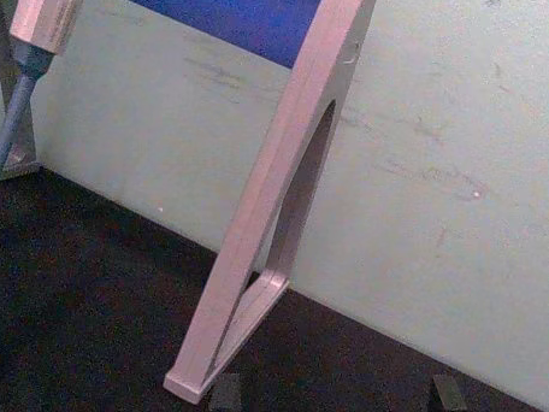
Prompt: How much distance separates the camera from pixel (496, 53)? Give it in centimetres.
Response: 34.0 cm.

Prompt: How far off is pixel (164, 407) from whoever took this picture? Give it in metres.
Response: 0.286 m.

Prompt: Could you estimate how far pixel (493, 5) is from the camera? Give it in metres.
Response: 0.332 m.

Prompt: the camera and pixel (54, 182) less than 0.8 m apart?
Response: Yes.

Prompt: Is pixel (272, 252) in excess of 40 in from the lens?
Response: No.

